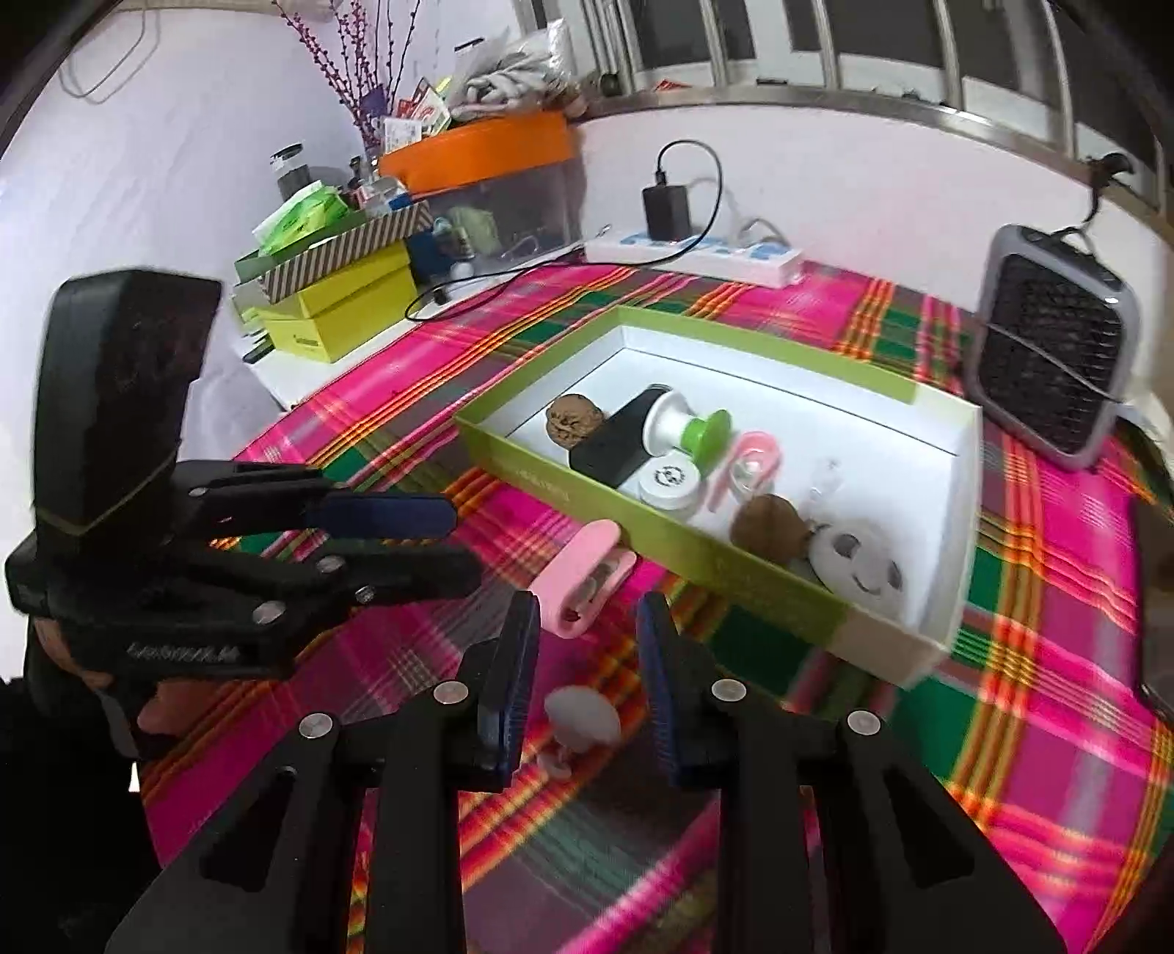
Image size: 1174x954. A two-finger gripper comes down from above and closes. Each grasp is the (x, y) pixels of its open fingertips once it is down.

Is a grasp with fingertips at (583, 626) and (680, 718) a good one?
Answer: No

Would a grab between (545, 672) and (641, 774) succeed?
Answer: Yes

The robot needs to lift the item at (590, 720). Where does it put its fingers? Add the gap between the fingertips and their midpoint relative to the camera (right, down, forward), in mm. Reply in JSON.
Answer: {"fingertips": [[531, 755], [639, 692]], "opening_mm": 43, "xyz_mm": [1, 78, 137]}

